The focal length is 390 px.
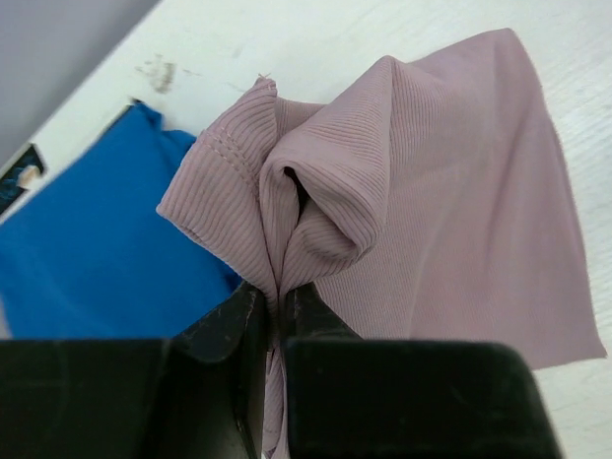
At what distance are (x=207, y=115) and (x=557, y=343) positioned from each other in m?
0.280

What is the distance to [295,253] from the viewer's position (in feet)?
0.375

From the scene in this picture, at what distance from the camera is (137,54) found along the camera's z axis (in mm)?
320

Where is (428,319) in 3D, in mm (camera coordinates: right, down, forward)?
(68, 50, 216)

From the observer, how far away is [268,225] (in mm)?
116

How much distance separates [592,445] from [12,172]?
51.7 centimetres

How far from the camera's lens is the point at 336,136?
0.132 meters

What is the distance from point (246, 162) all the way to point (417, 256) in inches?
4.46

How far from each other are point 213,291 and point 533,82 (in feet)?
0.742

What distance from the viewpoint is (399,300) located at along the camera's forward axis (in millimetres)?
199

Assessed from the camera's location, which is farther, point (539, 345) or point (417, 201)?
point (539, 345)

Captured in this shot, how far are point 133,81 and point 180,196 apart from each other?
26.0 cm

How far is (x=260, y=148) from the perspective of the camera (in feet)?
0.417

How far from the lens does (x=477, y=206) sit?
8.46 inches

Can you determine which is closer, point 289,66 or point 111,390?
point 111,390

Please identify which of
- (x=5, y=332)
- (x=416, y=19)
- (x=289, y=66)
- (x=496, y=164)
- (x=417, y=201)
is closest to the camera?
(x=417, y=201)

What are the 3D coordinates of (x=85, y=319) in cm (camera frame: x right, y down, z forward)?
(-16.4, 6.7, 28.0)

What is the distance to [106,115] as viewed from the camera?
33.3 centimetres

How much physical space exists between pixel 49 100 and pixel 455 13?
348mm

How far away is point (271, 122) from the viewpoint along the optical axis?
0.427 ft

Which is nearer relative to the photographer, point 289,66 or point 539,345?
point 539,345

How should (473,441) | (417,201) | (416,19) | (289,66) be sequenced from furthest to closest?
(289,66)
(416,19)
(417,201)
(473,441)

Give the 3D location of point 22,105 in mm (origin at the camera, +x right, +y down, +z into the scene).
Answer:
(-254, -111, 338)
